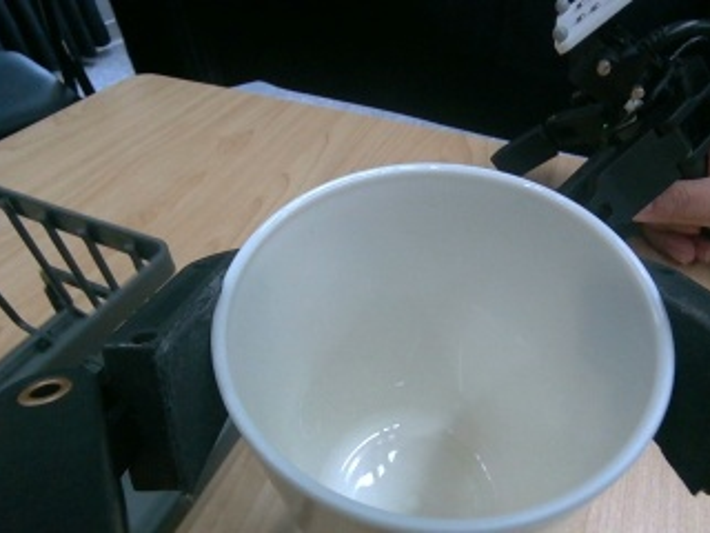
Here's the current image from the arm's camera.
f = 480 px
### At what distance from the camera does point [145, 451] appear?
Somewhere near 0.07 m.

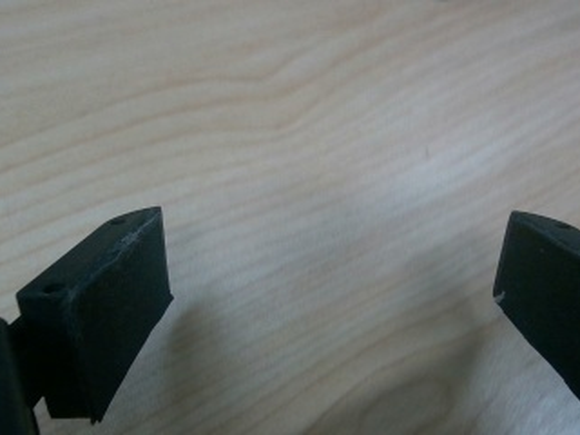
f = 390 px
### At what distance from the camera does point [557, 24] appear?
Somewhere near 0.16 m.

